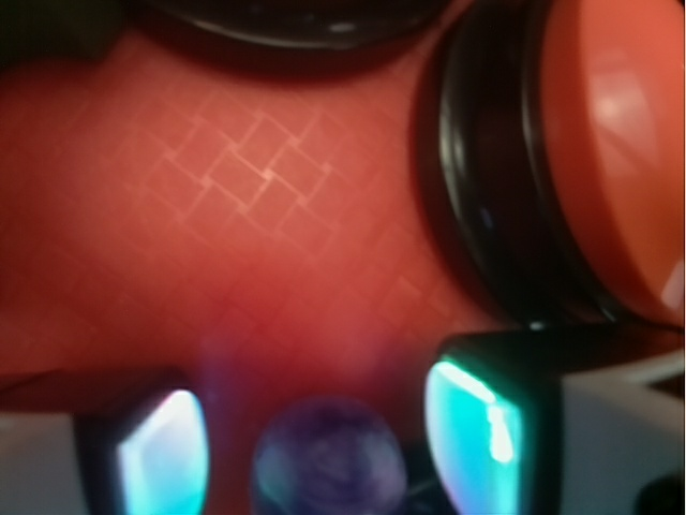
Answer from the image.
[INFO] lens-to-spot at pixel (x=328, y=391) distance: 2.8 inches
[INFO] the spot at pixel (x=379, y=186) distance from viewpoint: 2.9 inches
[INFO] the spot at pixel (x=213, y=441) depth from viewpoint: 2.6 inches
